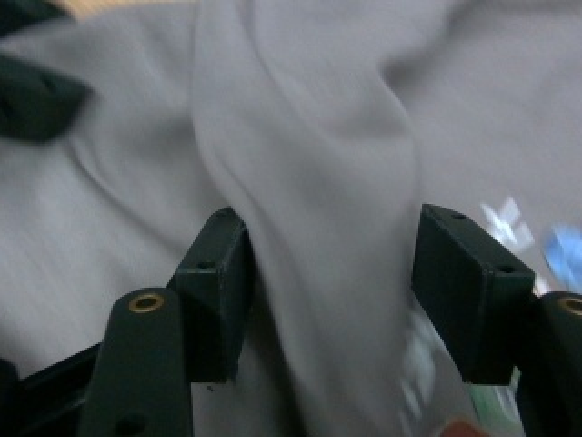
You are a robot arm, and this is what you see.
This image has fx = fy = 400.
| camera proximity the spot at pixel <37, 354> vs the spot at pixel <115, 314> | The spot at pixel <115, 314> |
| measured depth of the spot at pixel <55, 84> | 4 inches |
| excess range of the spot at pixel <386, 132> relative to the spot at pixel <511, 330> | 2 inches |
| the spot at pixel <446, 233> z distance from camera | 3 inches |
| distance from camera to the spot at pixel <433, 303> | 3 inches |
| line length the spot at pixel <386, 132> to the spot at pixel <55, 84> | 4 inches |
